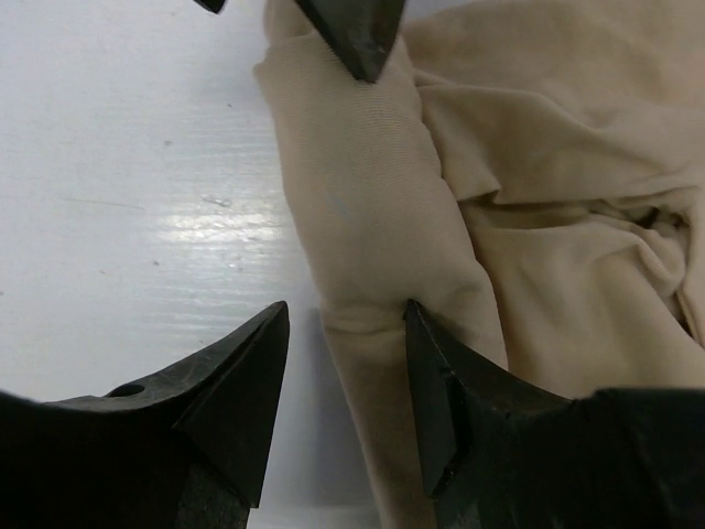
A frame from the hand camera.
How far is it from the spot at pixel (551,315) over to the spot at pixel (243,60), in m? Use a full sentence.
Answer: The estimated distance from the spot at pixel (243,60) to the spot at pixel (551,315) is 0.149 m.
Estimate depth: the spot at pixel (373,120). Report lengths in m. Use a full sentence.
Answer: The estimated depth of the spot at pixel (373,120) from the camera is 0.129 m.
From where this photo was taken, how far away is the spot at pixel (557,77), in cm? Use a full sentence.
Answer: From the viewpoint of this photo, the spot at pixel (557,77) is 16.0 cm away.
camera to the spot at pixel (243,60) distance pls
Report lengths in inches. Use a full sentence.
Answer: The spot at pixel (243,60) is at a depth of 6.7 in.
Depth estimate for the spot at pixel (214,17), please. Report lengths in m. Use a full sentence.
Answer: The depth of the spot at pixel (214,17) is 0.171 m.
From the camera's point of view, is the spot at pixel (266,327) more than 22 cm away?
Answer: no
